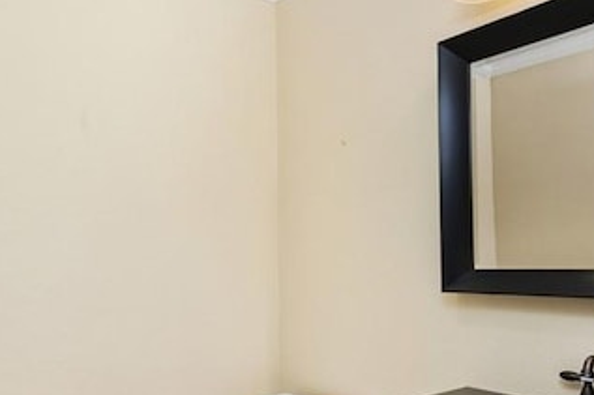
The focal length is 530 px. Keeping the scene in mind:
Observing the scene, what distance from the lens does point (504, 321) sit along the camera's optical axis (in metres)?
1.40

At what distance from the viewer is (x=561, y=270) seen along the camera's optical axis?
1293mm

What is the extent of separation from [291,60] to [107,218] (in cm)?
96

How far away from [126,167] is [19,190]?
340mm

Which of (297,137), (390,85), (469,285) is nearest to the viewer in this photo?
(469,285)

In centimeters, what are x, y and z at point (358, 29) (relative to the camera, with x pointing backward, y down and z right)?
(-191, -57, 21)

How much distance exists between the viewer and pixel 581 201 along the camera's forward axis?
1.30m

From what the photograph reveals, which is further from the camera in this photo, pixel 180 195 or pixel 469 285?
pixel 180 195

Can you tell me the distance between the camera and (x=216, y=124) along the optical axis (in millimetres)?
2055

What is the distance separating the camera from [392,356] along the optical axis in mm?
1675

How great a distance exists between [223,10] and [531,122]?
4.10 feet

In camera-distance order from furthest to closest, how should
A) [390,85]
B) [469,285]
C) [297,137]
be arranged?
[297,137] → [390,85] → [469,285]

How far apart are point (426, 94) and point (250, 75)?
0.80m

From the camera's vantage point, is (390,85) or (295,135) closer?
(390,85)

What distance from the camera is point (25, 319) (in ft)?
5.12

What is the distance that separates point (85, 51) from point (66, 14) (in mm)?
121

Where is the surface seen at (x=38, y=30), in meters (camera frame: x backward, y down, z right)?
(-1.69, -0.50, -0.79)

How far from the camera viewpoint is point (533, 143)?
1419 millimetres

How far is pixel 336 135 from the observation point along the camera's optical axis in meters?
1.95

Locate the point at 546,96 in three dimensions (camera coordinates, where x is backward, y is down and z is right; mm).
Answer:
(-1405, -253, 636)

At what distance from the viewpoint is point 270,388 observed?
2.07 metres

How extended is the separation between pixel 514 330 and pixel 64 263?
1.33 metres

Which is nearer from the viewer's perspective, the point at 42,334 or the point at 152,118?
the point at 42,334
